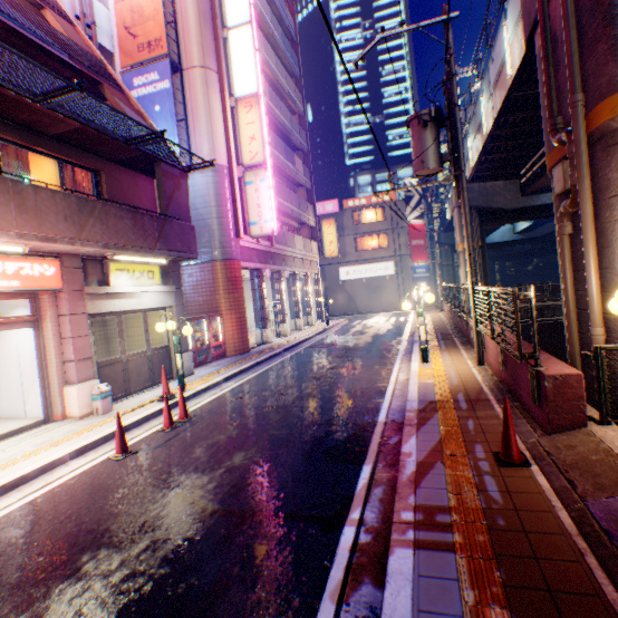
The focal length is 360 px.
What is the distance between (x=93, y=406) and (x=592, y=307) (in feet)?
37.2

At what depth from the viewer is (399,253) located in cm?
3824

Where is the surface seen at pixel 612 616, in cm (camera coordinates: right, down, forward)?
(218, 219, 253)

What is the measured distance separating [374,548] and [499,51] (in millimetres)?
16945

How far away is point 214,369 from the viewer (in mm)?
13995

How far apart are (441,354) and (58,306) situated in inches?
448

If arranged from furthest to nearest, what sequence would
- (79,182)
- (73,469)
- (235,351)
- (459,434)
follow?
(235,351)
(79,182)
(73,469)
(459,434)

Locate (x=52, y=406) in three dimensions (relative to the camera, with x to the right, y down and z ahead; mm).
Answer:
(-6386, 2421, 9232)

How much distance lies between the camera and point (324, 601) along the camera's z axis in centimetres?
323

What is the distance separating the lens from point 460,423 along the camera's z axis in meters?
6.20

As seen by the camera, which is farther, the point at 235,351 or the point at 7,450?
the point at 235,351

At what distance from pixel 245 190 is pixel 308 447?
48.1 feet

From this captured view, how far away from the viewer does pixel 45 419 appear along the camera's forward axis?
29.9ft

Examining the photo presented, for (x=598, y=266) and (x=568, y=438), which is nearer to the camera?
(x=568, y=438)

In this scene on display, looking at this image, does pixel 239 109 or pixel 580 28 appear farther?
pixel 239 109

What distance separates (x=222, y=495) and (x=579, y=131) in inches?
321

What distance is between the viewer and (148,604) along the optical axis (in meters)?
3.47

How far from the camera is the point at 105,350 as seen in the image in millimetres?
13710

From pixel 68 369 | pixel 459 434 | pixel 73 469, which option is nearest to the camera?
pixel 459 434

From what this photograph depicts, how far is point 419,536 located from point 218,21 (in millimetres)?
21544

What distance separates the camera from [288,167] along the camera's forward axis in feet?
82.8

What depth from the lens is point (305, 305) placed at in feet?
93.8

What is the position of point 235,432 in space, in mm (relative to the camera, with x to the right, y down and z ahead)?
(-1526, 2581, 7651)
